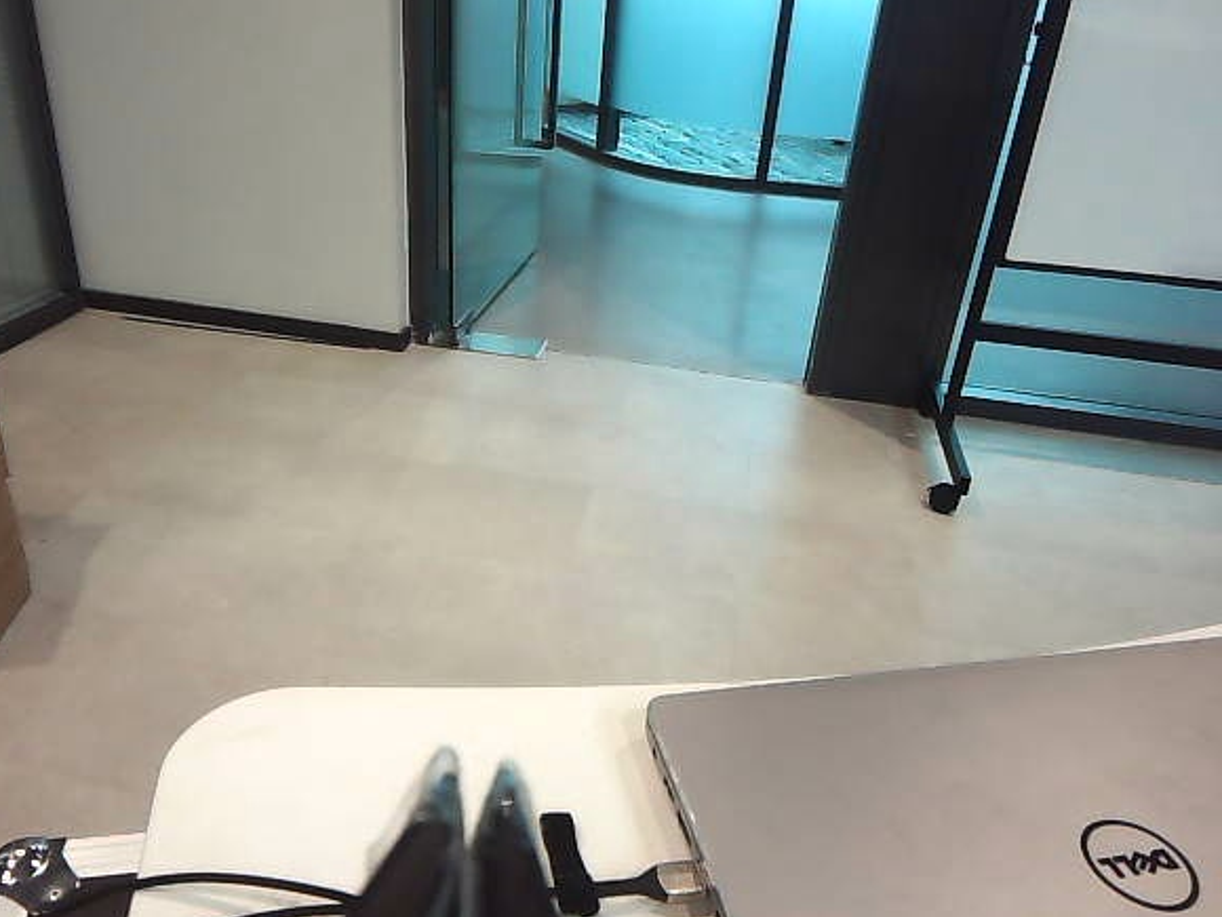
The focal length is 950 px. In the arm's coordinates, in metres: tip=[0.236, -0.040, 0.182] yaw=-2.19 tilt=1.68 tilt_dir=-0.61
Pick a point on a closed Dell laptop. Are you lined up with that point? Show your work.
Closed Dell laptop: at (968, 804)
Going straight down, the gripper lands: below the image
Gap right in the image ≈ 0.173 m
Gap up in the image ≈ 0.224 m
Image right, in the arm's axes = (cos(yaw), sin(yaw)) = (cos(-2.19), sin(-2.19)) = (-0.580, -0.814)
Image up, in the arm's axes = (-sin(yaw), cos(yaw)) = (0.814, -0.580)
Move = gap right × image right + gap up × image up = 0.173 × (-0.580, -0.814) + 0.224 × (0.814, -0.580) = (0.082, -0.271) m
Goal = tip + move = (0.236, -0.040) + (0.082, -0.271) = (0.318, -0.311) m
Distance to move = √(0.082² + (-0.271)²) = 0.283 m
Lined up (within 0.02 m)? 0.283 ≥ 0.02, so no
